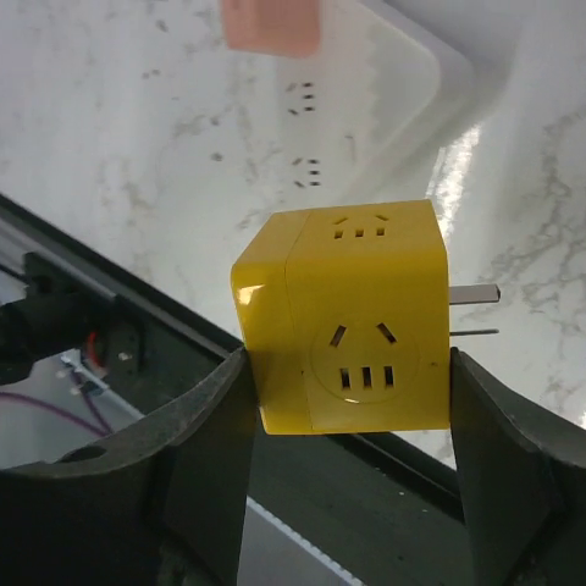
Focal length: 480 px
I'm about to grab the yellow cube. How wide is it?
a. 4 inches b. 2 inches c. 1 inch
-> b
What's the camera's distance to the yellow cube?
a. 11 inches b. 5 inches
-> b
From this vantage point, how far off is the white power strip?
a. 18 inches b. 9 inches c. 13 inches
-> b
